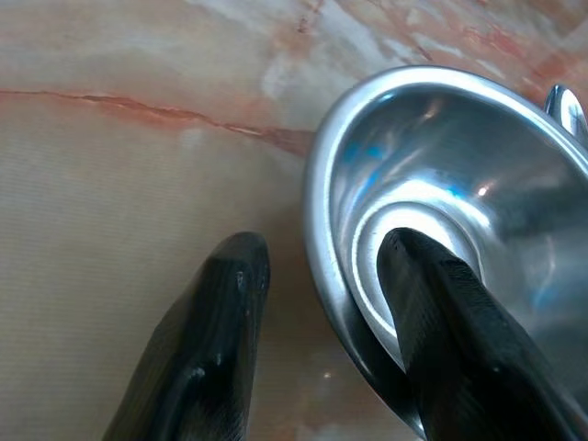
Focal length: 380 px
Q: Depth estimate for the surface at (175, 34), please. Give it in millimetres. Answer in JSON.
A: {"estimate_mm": 161}
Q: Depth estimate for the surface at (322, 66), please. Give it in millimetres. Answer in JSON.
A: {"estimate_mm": 185}
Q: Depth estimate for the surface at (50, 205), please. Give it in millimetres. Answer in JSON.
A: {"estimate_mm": 111}
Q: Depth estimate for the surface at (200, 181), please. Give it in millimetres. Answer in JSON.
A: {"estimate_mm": 133}
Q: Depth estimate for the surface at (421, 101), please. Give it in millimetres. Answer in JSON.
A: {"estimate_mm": 127}
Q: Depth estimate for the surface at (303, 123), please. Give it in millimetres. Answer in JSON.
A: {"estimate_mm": 163}
